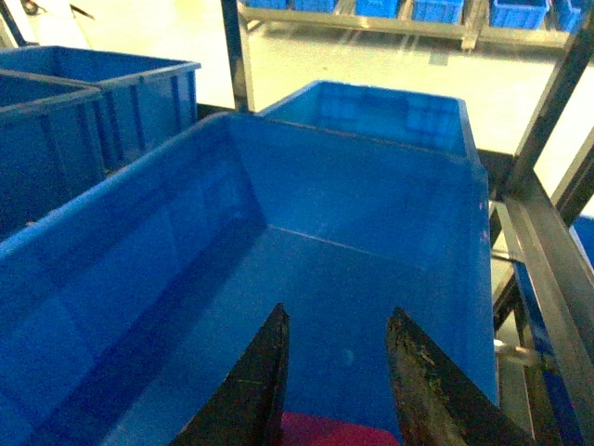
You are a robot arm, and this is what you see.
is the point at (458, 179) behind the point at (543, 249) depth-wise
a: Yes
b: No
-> b
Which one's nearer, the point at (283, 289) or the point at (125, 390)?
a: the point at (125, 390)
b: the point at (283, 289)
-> a
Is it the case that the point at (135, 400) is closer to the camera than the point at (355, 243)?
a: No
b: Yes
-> b
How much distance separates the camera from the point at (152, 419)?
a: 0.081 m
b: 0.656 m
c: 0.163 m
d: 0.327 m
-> d
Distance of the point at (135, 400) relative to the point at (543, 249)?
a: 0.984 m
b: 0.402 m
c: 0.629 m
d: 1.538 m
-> c
